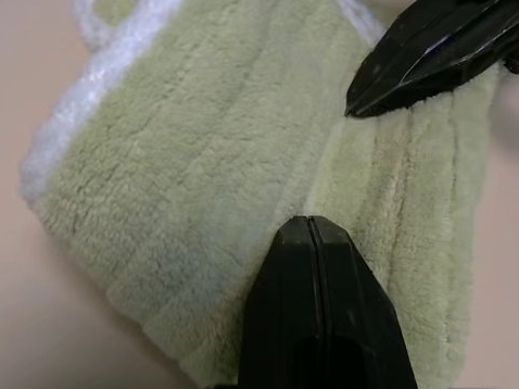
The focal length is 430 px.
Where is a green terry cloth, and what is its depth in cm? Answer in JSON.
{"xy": [200, 130], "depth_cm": 12.3}
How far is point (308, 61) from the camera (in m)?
0.15
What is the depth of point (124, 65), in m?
0.12
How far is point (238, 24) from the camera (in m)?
0.14
